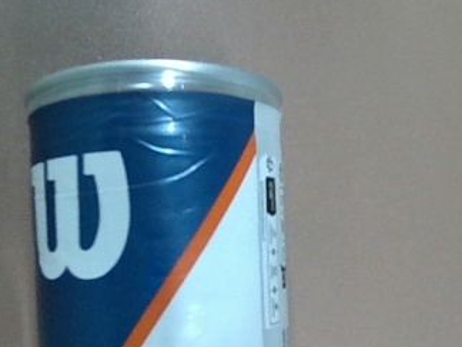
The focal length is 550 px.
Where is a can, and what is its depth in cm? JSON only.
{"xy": [158, 329], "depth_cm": 11.8}
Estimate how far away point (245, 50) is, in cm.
21.3
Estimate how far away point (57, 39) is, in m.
0.197
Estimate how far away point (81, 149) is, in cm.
11.9
